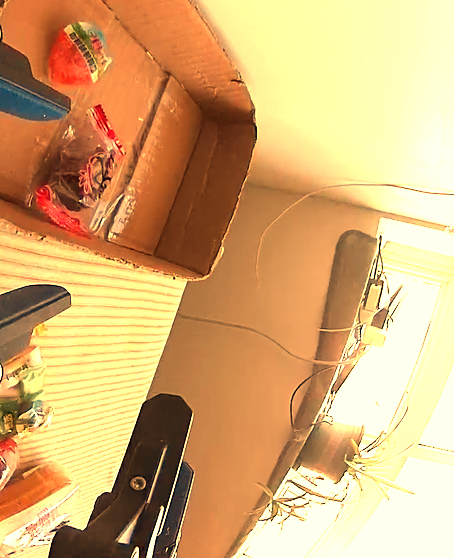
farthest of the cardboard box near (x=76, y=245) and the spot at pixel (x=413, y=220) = The spot at pixel (x=413, y=220)
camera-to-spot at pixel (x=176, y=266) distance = 31.6 centimeters
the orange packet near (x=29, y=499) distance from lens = 24.3 centimeters
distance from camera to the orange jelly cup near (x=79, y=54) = 16.7 centimeters
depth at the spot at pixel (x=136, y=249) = 31.2 centimeters
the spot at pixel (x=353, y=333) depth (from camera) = 70.7 centimeters
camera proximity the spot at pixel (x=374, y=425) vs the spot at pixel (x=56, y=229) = The spot at pixel (x=56, y=229)
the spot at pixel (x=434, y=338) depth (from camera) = 124.4 centimeters
